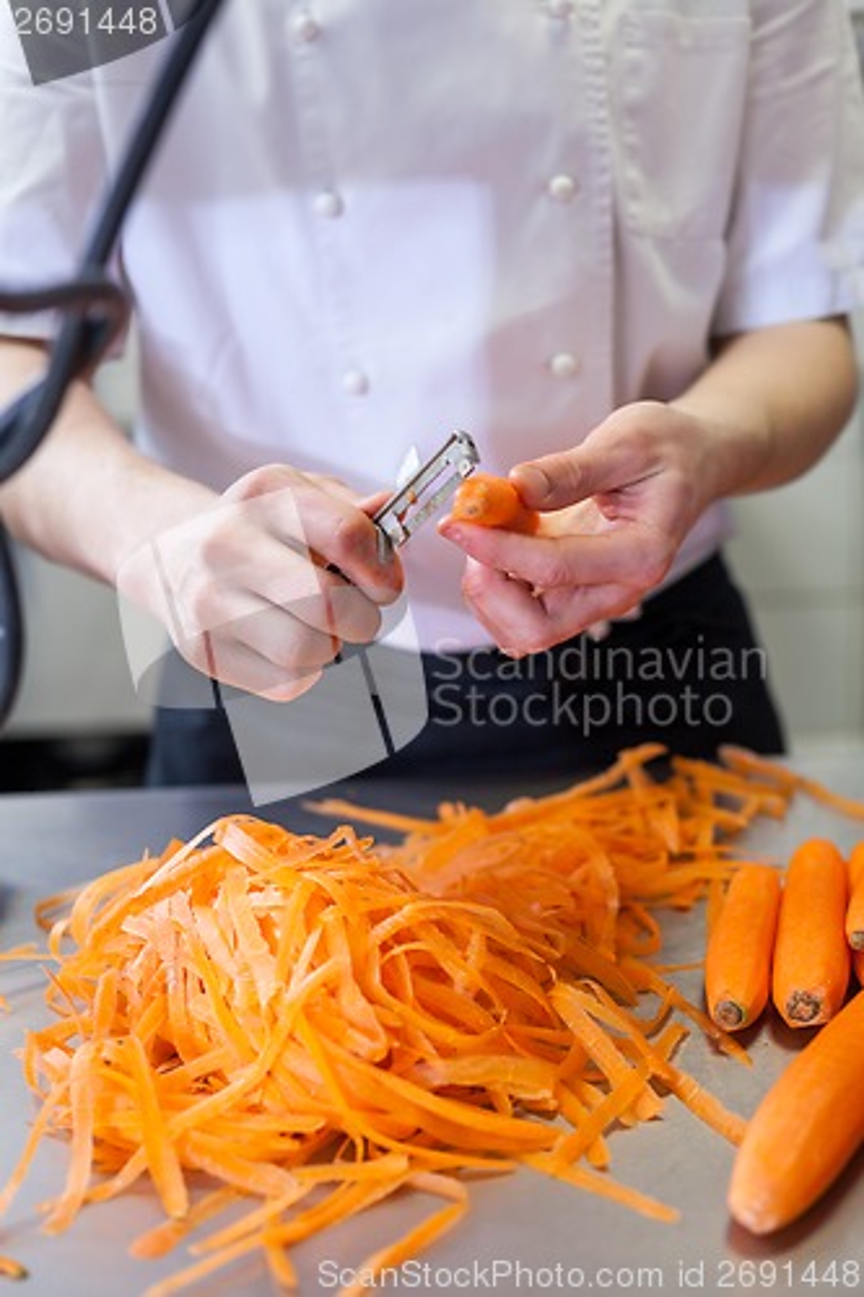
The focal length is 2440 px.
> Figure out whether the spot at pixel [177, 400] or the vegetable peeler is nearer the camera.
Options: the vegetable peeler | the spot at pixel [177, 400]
the vegetable peeler
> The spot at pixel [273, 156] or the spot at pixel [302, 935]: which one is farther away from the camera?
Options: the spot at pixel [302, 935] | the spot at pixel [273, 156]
the spot at pixel [273, 156]
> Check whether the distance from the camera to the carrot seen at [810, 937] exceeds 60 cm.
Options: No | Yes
Yes
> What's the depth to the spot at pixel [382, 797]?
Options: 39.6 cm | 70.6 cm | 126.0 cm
126.0 cm
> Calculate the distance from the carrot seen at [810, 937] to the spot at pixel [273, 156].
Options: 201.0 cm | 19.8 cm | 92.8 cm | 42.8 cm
42.8 cm
